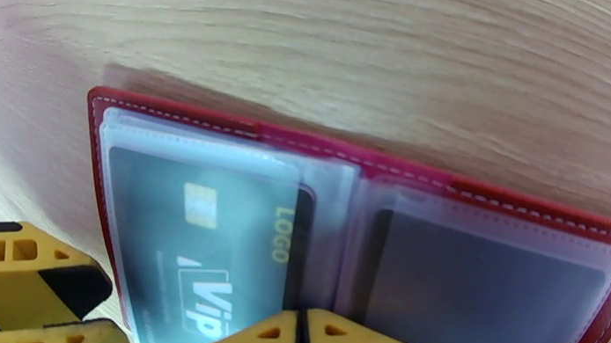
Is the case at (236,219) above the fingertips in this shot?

yep

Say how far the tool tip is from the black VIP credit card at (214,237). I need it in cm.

around 3.4 cm

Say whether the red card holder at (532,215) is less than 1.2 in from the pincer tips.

nope

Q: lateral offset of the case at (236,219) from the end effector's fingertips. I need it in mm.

18 mm left

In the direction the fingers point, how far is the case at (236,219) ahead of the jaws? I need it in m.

around 0.012 m

